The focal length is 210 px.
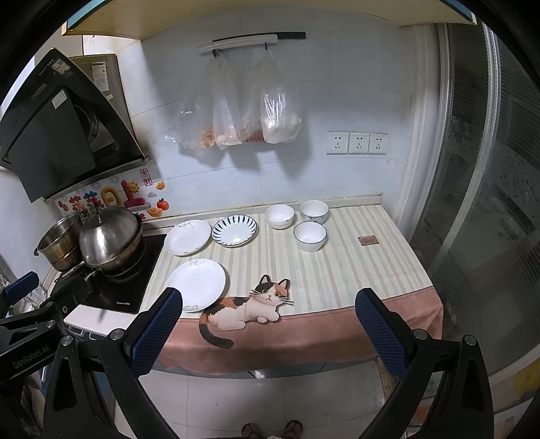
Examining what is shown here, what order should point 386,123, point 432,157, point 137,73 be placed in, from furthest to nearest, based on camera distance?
point 386,123 → point 432,157 → point 137,73

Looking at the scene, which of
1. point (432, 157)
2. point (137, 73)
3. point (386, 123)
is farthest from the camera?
point (386, 123)

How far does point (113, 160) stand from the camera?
58.4 centimetres

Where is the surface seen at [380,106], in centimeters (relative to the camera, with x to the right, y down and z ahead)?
(41.0, -45.4, 59.1)

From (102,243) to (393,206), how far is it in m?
1.21

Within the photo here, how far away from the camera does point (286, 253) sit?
0.72 m

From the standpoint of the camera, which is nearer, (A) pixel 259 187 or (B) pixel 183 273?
(B) pixel 183 273

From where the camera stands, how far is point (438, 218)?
0.61m

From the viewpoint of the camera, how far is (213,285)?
629 mm

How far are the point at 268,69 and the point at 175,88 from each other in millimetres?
311

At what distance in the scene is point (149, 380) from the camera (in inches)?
36.39

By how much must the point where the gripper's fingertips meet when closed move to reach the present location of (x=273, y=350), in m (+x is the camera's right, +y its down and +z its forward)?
(0.010, 0.278, 0.342)

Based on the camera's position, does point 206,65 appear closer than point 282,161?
Yes

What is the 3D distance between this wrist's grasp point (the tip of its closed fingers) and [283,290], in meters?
0.50

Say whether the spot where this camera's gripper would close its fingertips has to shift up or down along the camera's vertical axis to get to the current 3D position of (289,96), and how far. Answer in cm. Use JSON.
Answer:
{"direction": "up", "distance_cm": 40.5}

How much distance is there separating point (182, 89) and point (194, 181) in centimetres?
37.1

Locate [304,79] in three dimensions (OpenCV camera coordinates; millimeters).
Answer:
(114, -485, 543)

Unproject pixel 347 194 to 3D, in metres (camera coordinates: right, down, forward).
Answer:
(0.340, -0.151, 0.856)

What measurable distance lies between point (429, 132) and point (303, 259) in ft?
2.14

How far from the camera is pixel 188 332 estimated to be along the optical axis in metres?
0.50

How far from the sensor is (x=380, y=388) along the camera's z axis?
0.81 metres

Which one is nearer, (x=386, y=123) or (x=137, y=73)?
(x=137, y=73)

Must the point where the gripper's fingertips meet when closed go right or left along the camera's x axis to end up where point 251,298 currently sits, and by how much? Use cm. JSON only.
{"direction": "left", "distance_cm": 5.4}

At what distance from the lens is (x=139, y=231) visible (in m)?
0.66

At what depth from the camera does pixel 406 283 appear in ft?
1.80

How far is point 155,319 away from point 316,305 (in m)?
0.53

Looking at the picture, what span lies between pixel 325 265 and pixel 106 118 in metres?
0.86
